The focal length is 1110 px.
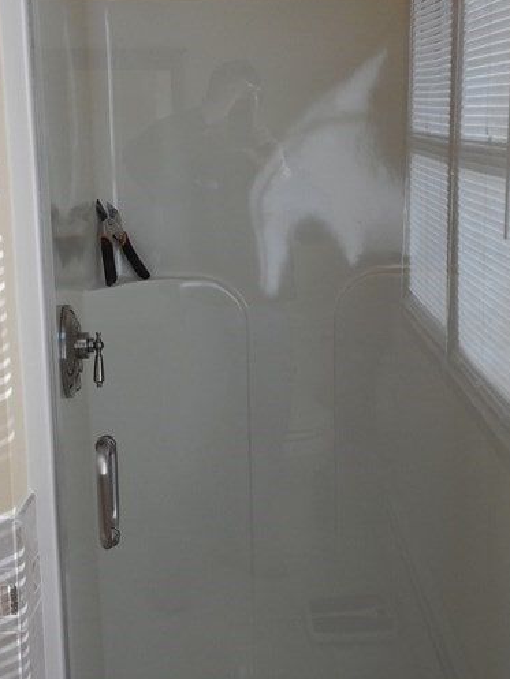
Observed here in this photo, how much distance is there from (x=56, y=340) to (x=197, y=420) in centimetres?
46

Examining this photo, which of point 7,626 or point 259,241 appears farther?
point 259,241

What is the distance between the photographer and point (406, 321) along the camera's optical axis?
2.12 metres

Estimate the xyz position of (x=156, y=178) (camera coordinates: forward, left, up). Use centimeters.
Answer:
(206, 18, 30)

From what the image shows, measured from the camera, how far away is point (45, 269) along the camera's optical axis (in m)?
1.77

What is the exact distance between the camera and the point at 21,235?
5.62 feet

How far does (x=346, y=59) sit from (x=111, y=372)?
73 centimetres

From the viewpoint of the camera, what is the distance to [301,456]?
88.2 inches

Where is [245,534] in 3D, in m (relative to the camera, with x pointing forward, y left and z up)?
(2.27, 0.02, -0.40)

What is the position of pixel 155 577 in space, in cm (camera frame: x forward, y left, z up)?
(222, 20, -47)

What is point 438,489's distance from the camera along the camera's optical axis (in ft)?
7.07

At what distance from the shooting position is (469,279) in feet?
6.60

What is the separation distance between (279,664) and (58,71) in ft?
4.18

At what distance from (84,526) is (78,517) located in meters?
0.04

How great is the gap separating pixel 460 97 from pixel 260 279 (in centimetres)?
51

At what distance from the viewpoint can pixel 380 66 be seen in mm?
2006

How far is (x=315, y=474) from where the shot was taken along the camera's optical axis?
2.24 m

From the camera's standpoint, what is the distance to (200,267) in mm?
2128

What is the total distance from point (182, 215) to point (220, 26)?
1.15ft

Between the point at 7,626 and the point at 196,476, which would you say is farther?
the point at 196,476
